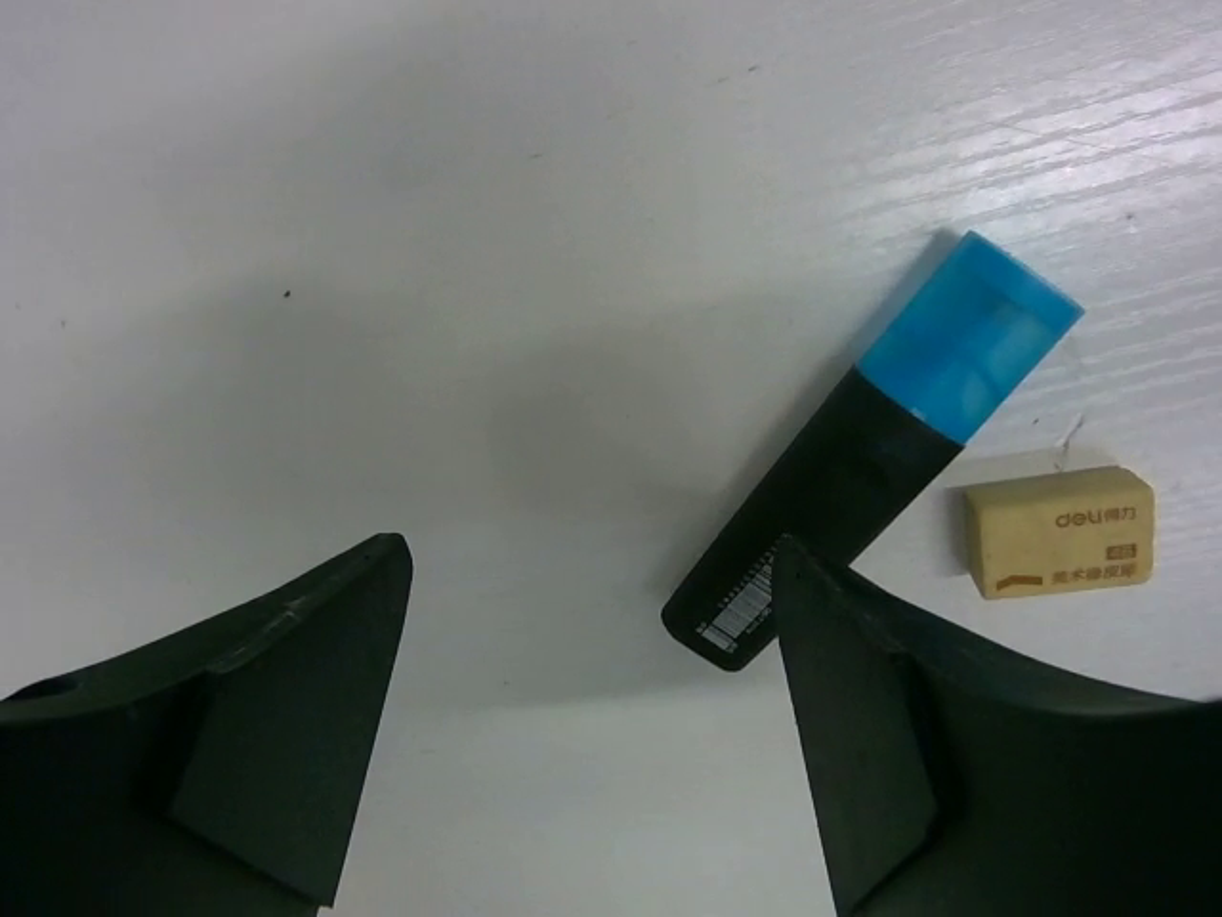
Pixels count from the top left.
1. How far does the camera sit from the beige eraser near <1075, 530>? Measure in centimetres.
Maybe 14.9 centimetres.
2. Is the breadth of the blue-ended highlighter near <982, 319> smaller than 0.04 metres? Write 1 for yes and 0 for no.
1
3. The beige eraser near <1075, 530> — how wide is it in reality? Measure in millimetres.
Around 24 millimetres, I'd say.
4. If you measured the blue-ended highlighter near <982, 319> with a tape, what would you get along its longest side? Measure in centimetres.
Estimated 10.4 centimetres.
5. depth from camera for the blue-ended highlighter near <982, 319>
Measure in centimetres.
Looks like 13.5 centimetres.
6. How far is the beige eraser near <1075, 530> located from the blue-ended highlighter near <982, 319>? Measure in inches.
They're about 1.9 inches apart.
